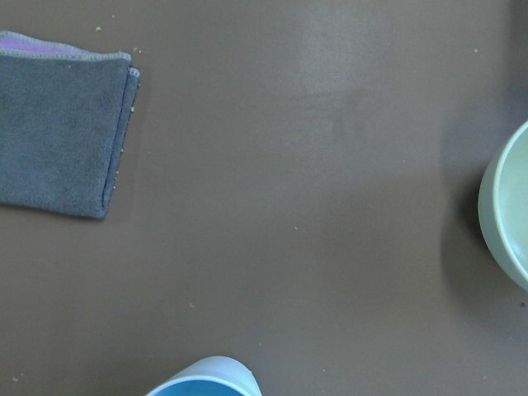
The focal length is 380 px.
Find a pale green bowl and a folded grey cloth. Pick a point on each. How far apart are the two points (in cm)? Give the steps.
Pale green bowl: pixel (508, 215), depth ≈ 27.3 cm
Folded grey cloth: pixel (58, 124), depth ≈ 28.2 cm
Gap across the image ≈ 33.4 cm
Depth gap = 28.2 - 27.3 = 0.9 cm
Distance = √(gap across the image² + depth gap²) = √(33.4² + 0.9²) = 33.4 cm
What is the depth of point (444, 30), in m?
0.305
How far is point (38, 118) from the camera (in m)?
0.283
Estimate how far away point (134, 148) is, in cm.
28.9
